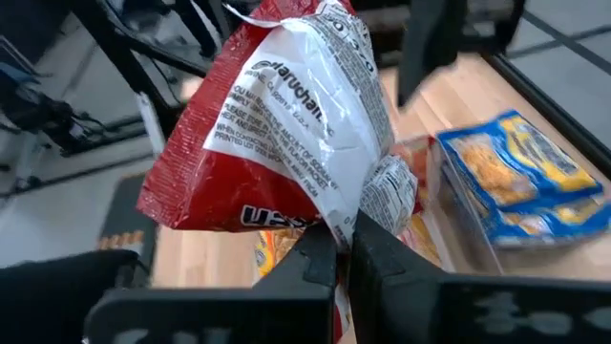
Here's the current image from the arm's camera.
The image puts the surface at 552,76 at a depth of 1.72 meters.
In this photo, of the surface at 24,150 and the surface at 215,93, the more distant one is the surface at 24,150.
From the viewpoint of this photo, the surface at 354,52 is 0.09 meters away.
